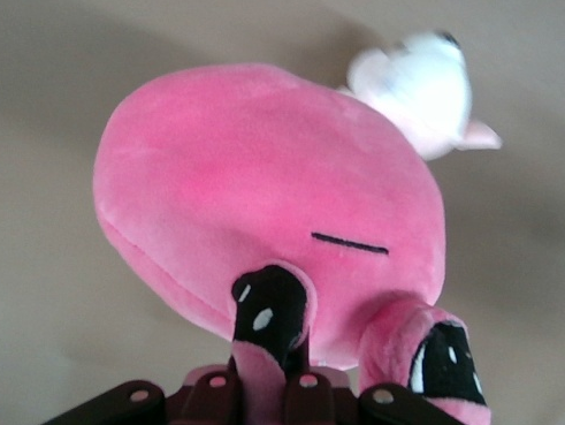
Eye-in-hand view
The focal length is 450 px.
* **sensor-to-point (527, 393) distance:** 76.6 centimeters
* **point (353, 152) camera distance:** 19.3 centimeters
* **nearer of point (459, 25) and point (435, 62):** point (435, 62)
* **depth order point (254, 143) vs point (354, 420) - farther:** point (254, 143)
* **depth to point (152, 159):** 19.5 centimeters
